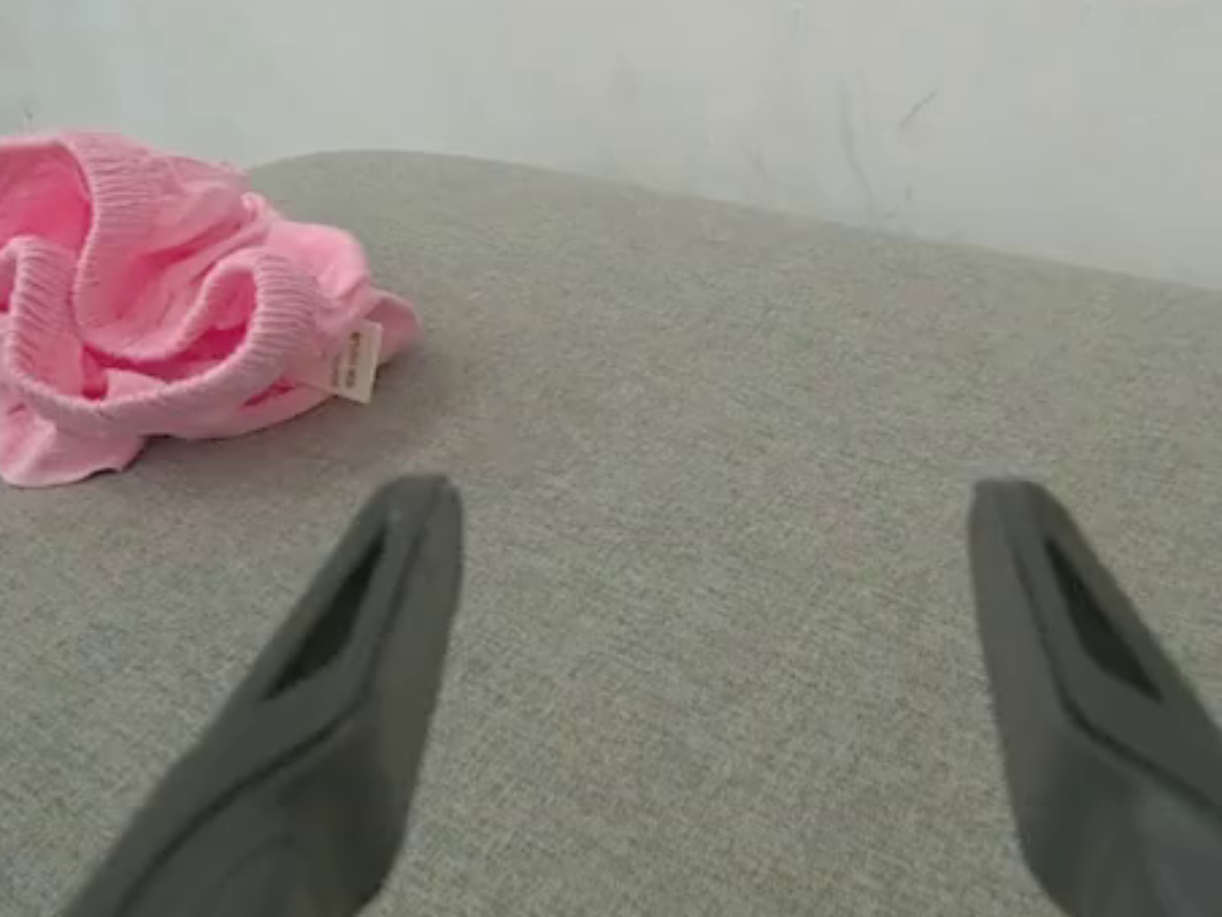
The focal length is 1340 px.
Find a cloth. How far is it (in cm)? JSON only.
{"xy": [133, 307], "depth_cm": 39.1}
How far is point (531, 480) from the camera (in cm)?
35.2
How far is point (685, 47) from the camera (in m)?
0.690
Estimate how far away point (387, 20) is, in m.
0.821
